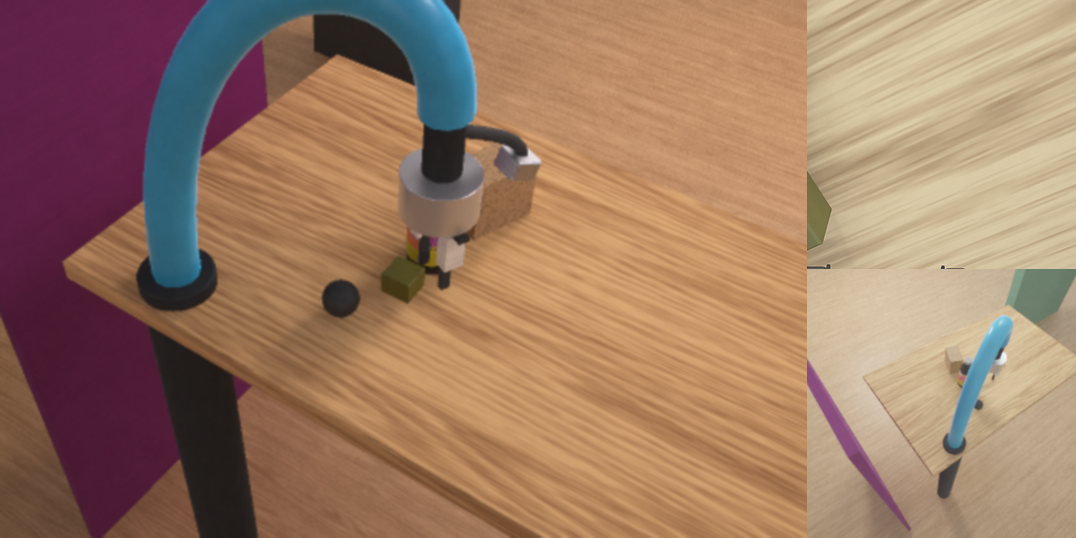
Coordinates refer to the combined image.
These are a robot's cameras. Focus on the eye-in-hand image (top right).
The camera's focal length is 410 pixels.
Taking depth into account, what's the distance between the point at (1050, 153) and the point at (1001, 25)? Around 63 millimeters.
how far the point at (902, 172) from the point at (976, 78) Looks like 54 millimeters.
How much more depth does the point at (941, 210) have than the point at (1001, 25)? The point at (941, 210) is farther by 27 millimeters.
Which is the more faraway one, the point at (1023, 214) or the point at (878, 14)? It would be the point at (1023, 214).
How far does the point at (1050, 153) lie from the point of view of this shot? Roughly 195 millimeters.
